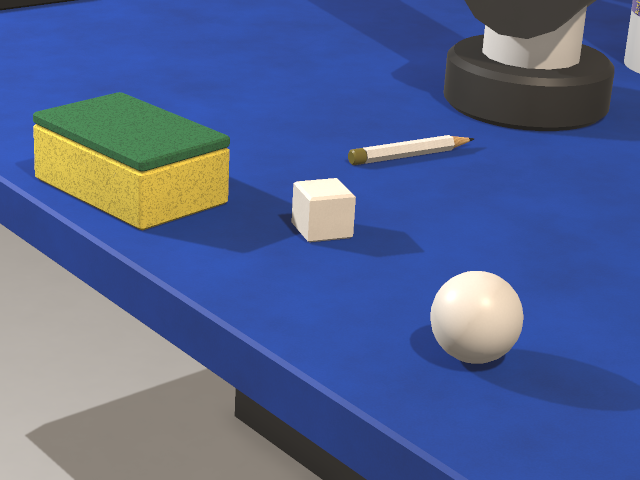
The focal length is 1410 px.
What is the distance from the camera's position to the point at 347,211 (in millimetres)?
717

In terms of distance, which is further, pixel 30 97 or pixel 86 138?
pixel 30 97

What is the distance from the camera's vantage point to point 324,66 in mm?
997

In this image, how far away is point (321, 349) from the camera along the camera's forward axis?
615 millimetres

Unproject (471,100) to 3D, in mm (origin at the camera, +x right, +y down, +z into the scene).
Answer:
(97, -89, 902)

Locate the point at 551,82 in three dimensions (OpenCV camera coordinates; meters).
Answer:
(0.145, -0.098, 0.880)

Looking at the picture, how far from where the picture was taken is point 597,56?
93.2 centimetres

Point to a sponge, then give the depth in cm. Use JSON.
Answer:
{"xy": [131, 159], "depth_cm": 70.8}

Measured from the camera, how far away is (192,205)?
2.422ft

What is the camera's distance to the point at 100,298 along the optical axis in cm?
238.0

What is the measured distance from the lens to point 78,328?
2278 millimetres

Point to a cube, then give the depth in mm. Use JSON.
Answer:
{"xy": [323, 210], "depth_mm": 712}

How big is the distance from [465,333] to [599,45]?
553 mm

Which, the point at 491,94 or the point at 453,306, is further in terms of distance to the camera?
the point at 491,94

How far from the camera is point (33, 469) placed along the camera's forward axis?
1.91m

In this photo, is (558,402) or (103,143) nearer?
(558,402)

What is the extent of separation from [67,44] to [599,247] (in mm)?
454

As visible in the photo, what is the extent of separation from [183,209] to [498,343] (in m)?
0.21

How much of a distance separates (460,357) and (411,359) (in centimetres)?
2.3
